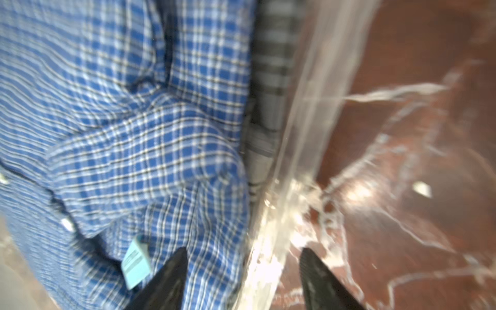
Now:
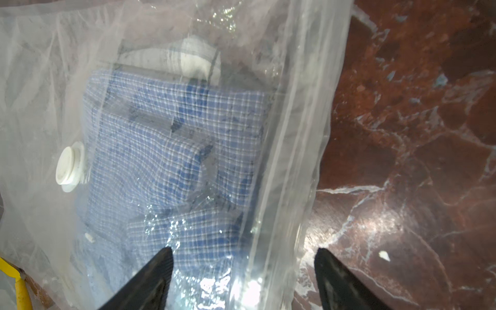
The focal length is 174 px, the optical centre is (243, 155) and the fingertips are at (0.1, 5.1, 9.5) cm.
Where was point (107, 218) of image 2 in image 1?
[18, 145]
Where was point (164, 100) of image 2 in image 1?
out of view
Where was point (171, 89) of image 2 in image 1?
out of view
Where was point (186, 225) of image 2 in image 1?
[132, 138]
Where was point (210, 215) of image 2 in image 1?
[171, 114]
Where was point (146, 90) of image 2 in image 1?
out of view
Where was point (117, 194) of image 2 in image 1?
[24, 101]
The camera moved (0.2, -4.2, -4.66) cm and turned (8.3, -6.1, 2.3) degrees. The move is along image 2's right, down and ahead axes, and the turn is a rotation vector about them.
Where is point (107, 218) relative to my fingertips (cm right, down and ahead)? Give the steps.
Match in image 1: (18, 145)
Lens distortion: small
Without the rotation = (18, 145) rotated by (-8.3, 6.1, -2.3) degrees = (61, 178)
Parallax in x = 61 - 107 = -46 px
Pixels from centre = 61 - 243 = -182 px
Depth = (focal length · move right - pixels from centre · move ahead) / parallax = (174 · 0.2 - (-182) · (-4.66)) / (-46) = (34.8 - 848.12) / (-46) = -813.32 / (-46) = 17.7 cm
Right of the camera ≈ -13.9 cm
Down from the camera ≈ 6.0 cm
Offset = (right, down, depth) - fingertips = (-13.9, 6.0, 17.7) - (0.1, 5.1, 9.5) = (-14.0, 0.9, 8.2) cm
Would closing now pinch that exact spot? no
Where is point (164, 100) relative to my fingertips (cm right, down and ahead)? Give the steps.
Match in image 1: out of view, so can't triangulate
Depth by eye ≈ 12.9 cm
Right of the camera ≈ -5.8 cm
Down from the camera ≈ -3.8 cm
Offset = (right, down, depth) - fingertips = (-5.8, -3.8, 12.9) - (0.1, 5.1, 9.5) = (-5.9, -8.9, 3.4) cm
Would closing now pinch that exact spot? no
